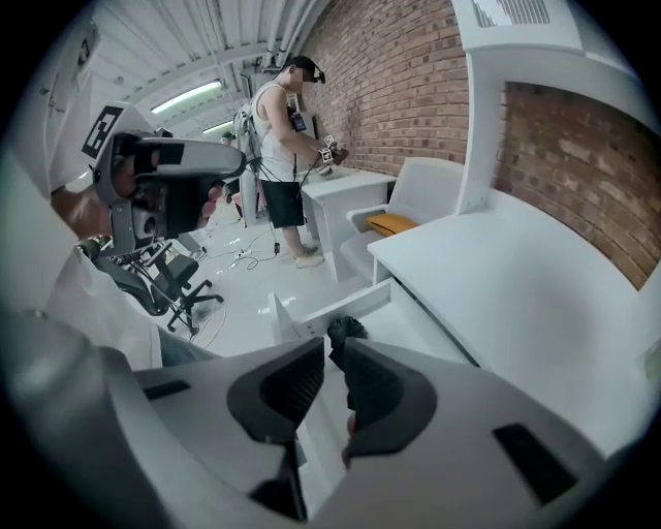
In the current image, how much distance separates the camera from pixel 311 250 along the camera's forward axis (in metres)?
1.680

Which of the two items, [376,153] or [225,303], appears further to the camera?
[225,303]

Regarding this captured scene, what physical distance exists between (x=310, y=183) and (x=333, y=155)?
26.1cm

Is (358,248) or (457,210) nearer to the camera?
(457,210)

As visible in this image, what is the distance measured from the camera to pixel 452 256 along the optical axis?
0.932 ft

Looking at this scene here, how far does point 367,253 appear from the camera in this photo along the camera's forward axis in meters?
0.832

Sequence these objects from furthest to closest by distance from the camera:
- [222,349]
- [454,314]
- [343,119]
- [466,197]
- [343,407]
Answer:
1. [343,119]
2. [222,349]
3. [466,197]
4. [343,407]
5. [454,314]

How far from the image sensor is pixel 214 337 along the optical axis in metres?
1.054

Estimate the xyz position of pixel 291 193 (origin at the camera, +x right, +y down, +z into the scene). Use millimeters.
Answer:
(-300, -498, 1046)

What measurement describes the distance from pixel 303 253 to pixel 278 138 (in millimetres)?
1022

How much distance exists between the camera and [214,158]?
0.101m

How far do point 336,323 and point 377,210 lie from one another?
0.812 meters

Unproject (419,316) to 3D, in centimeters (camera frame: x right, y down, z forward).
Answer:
(20.7, 12.8, 34.0)

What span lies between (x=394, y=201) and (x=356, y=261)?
0.451 m

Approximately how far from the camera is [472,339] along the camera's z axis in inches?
6.39

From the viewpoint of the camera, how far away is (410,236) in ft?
1.190

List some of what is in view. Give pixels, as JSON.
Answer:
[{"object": "wall", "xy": [404, 71]}]

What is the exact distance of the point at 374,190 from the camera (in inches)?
35.82
